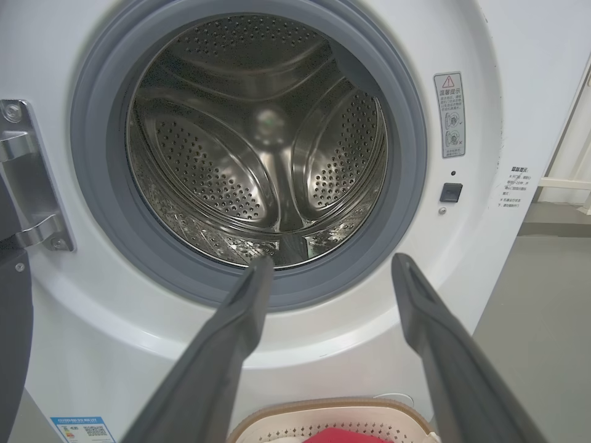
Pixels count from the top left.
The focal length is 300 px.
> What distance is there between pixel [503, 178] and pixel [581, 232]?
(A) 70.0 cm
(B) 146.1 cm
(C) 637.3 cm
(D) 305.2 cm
(B)
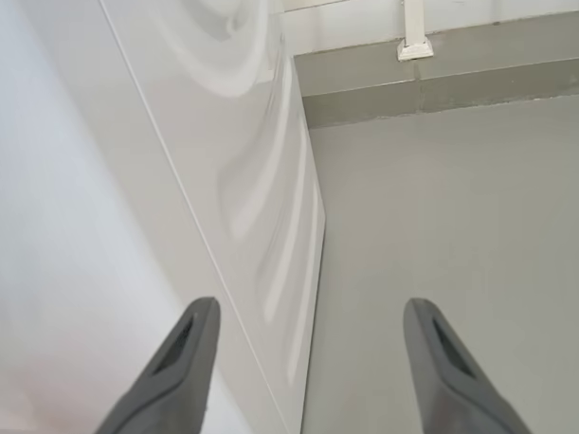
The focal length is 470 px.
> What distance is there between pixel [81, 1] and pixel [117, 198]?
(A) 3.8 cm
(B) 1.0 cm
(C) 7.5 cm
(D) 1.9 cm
(C)
